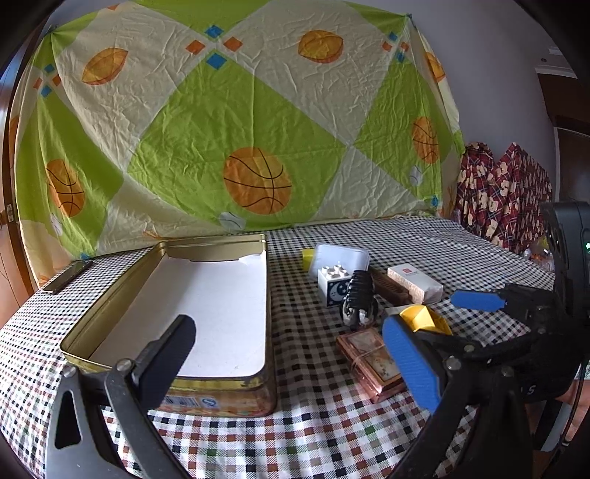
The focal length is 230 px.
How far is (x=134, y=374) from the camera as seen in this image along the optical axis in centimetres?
5.8

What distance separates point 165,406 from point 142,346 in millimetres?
85

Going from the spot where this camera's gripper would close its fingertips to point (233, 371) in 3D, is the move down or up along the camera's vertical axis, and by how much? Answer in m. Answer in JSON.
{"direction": "down", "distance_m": 0.065}

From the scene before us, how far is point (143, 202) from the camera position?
1.455 feet

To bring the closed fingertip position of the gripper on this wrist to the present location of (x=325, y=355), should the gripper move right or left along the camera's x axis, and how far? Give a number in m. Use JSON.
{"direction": "right", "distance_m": 0.034}

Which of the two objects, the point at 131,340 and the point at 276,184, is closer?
the point at 131,340

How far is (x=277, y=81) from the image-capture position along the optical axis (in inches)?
16.26

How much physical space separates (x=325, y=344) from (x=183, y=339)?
0.149 metres

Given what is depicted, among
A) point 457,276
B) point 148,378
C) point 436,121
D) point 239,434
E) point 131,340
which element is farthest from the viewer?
point 436,121

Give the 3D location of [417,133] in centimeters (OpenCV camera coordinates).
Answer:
(40.2, -36.9, 54.9)

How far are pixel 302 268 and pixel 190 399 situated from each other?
0.271 metres

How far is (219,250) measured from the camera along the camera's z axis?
1.255ft

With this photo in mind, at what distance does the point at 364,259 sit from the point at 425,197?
508 millimetres

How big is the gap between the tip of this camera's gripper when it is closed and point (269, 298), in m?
0.075

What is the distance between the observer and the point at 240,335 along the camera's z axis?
0.691 ft

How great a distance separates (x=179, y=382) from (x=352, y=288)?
0.181m

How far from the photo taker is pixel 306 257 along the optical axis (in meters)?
0.343

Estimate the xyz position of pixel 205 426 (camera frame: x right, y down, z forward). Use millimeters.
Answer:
(-60, 127, 119)

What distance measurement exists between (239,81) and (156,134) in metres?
0.216

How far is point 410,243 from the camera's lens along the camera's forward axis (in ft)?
1.476

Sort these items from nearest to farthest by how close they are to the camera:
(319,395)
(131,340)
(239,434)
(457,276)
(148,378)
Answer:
1. (148,378)
2. (239,434)
3. (319,395)
4. (131,340)
5. (457,276)

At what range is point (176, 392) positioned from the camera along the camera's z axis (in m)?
0.113

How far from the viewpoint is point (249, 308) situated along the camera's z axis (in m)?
0.254

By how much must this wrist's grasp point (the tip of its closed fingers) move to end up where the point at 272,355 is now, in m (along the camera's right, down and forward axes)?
(-0.012, 0.045, 0.031)

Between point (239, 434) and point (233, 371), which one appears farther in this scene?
point (233, 371)

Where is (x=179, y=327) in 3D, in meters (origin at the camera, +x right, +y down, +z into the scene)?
(-0.049, 0.034, 0.088)

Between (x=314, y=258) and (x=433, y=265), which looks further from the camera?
(x=433, y=265)
